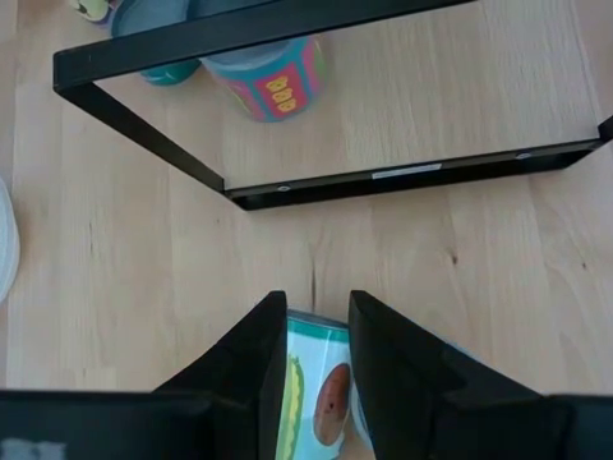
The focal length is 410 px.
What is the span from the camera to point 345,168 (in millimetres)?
234

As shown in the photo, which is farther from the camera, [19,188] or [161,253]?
[19,188]

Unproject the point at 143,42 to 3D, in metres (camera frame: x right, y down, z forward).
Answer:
(-0.044, -0.051, 0.109)

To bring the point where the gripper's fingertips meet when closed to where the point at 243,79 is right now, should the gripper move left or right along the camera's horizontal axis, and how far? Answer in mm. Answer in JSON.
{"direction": "left", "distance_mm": 33}

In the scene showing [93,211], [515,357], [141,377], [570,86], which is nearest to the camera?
[570,86]

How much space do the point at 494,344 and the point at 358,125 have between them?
0.151 m

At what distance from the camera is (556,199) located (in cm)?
26.0

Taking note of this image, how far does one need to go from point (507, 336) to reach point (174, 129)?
26.4cm

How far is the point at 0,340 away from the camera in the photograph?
298 millimetres

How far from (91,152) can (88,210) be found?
0.047m

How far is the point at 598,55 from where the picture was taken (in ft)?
0.901

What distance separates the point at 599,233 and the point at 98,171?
0.342 meters

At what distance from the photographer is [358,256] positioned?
0.271 metres

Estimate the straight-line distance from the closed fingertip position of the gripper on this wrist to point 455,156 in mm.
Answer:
151

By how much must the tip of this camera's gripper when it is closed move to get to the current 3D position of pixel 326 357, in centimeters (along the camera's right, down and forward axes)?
(0.7, 4.3, 9.5)

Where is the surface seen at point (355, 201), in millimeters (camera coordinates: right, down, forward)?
(32, -19, 277)

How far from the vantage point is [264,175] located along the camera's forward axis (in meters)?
0.240

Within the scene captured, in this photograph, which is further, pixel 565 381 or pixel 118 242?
pixel 118 242

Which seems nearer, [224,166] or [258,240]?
[224,166]

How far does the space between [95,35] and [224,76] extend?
20.9 cm

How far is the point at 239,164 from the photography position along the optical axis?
0.800 ft

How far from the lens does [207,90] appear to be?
12.09 inches

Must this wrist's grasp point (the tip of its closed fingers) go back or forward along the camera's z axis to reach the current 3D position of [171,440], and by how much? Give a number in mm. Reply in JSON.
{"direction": "back", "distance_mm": 75}

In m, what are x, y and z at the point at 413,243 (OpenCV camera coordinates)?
(0.067, 0.009, 0.267)

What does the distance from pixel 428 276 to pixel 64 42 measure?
34.7cm

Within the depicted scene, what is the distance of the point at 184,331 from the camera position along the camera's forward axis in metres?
0.279

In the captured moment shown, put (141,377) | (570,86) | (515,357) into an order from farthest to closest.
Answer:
1. (141,377)
2. (515,357)
3. (570,86)
